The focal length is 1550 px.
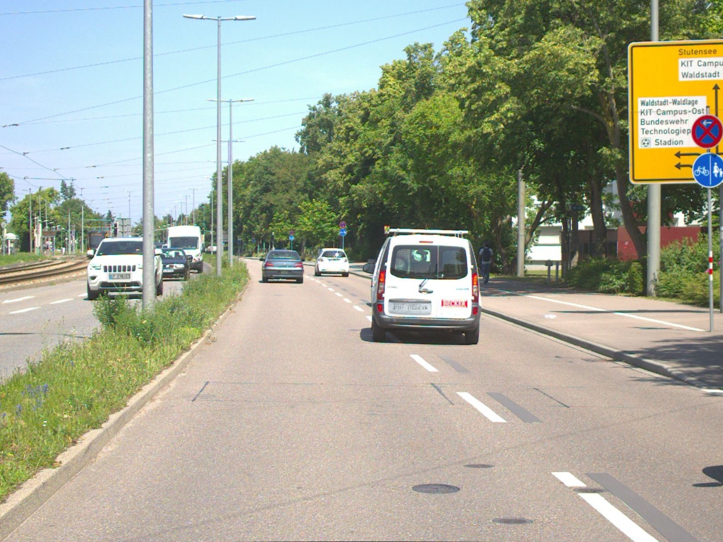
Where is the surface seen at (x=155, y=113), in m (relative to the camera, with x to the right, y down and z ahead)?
(-2.89, -2.19, 21.70)

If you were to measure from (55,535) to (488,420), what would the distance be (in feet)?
20.0

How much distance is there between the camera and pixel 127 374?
50.3 feet

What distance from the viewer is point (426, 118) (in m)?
77.1

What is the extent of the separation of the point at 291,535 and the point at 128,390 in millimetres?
5800

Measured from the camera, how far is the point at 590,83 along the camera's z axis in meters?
43.9

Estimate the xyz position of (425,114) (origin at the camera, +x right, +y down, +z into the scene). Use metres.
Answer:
(3.18, -7.74, 76.78)

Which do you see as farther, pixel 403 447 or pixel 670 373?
pixel 670 373

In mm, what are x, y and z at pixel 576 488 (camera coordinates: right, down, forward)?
(1347, 1354, 9693)

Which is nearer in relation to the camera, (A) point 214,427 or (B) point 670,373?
(A) point 214,427

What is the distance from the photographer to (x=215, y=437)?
474 inches

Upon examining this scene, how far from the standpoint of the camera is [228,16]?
4921 centimetres

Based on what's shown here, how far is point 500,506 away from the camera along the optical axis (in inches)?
350

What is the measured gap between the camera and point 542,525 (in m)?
8.41

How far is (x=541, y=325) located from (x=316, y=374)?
13239 mm

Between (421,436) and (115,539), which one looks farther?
(421,436)

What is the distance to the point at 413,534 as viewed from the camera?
7.95 metres

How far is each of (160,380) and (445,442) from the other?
4630mm

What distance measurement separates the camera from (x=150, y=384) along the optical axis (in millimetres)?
14867

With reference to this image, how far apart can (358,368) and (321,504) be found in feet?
32.3

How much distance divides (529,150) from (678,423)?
37773mm

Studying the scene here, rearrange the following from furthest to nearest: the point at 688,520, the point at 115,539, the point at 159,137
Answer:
the point at 159,137 > the point at 688,520 > the point at 115,539

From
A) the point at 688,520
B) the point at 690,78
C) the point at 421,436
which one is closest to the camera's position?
the point at 688,520
